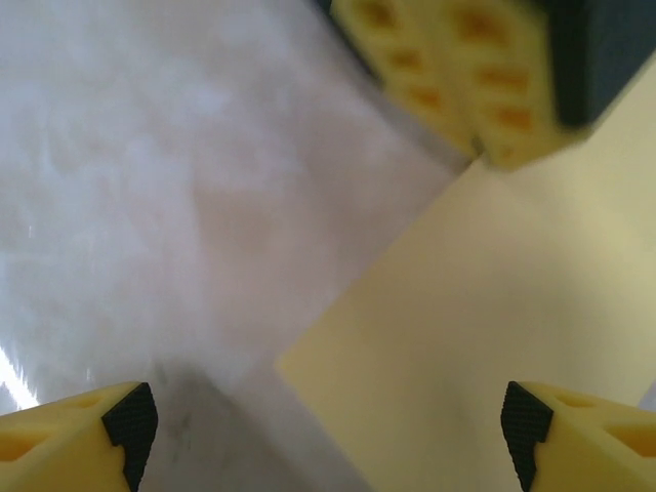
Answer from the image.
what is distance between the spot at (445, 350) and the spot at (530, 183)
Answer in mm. Roughly 67 mm.
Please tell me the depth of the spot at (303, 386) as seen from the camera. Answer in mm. That's 112 mm.
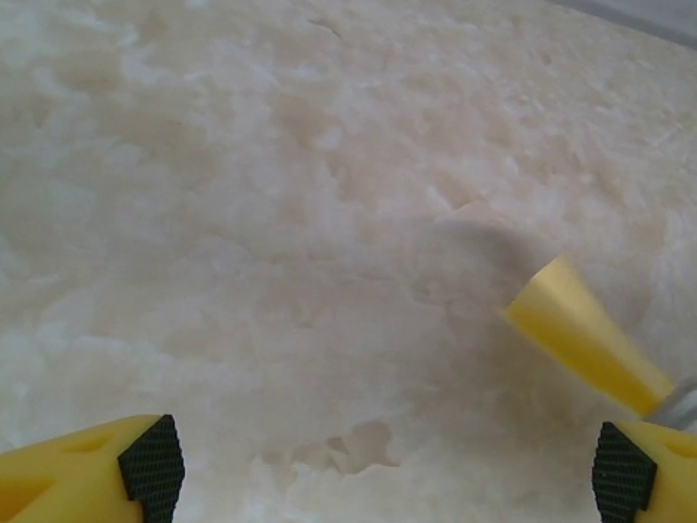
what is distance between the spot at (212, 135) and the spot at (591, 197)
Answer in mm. Roughly 319 mm.
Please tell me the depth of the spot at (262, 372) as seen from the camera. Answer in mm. That's 331 mm.
